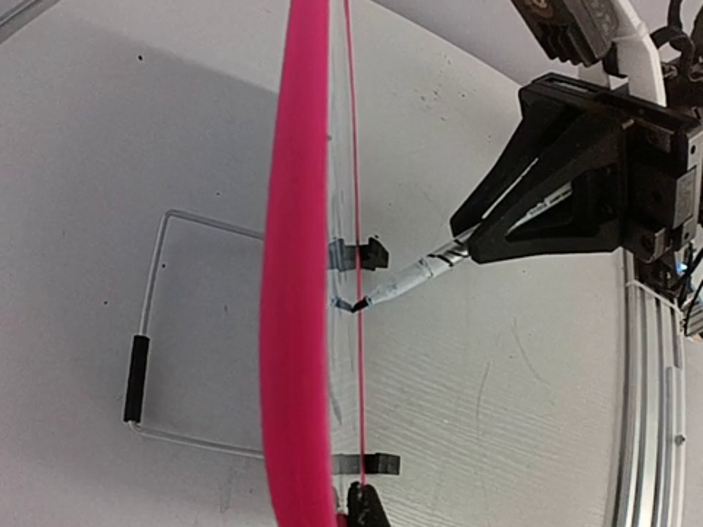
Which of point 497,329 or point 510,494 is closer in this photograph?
point 510,494

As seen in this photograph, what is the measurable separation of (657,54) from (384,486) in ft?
0.98

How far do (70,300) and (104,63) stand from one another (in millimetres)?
238

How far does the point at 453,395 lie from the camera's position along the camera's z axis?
1.195 ft

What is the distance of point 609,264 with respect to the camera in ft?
1.70

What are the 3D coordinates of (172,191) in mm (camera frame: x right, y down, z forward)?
(-137, -55, 359)

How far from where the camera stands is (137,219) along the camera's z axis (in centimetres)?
33.8

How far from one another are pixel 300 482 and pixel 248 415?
27.4 cm

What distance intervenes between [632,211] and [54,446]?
1.114 ft

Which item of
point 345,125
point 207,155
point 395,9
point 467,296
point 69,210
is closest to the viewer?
point 69,210

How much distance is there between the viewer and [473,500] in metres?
0.33

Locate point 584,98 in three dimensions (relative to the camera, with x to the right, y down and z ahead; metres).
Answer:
(0.110, -0.077, 0.207)

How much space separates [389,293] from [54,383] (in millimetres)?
217

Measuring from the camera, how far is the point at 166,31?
0.44 meters

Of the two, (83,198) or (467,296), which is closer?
(83,198)

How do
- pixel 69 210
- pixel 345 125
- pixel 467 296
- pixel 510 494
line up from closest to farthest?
pixel 69 210
pixel 510 494
pixel 467 296
pixel 345 125

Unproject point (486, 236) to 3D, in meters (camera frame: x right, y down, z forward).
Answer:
(0.056, -0.011, 0.198)

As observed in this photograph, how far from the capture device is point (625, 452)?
0.40 m

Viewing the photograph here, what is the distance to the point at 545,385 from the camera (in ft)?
1.32

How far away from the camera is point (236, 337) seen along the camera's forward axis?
32.6 cm

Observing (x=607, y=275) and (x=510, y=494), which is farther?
(x=607, y=275)

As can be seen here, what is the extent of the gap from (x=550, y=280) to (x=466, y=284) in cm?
10.8

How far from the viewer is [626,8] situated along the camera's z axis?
16.0 centimetres
